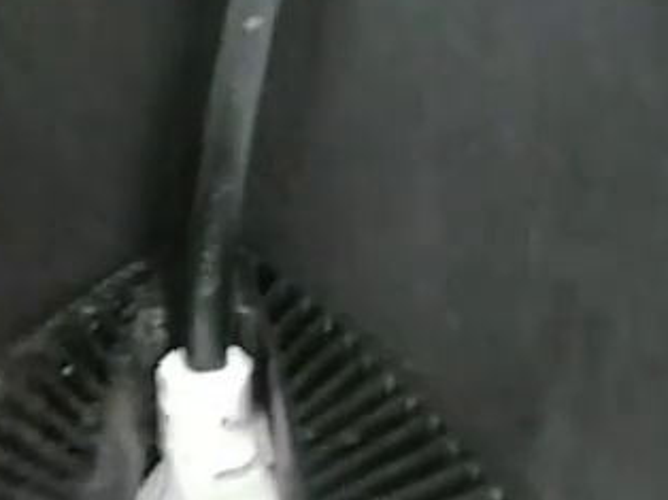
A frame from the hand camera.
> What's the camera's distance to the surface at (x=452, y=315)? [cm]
I'd estimate 12.1 cm.
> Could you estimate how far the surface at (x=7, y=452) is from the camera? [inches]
3.7 in from the camera.
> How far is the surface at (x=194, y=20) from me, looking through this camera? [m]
I'd say 0.101 m.
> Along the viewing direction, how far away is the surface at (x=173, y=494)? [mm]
Depth: 121 mm.
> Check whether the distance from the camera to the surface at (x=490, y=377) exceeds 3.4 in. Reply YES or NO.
YES.
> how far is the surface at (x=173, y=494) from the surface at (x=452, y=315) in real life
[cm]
4.1 cm
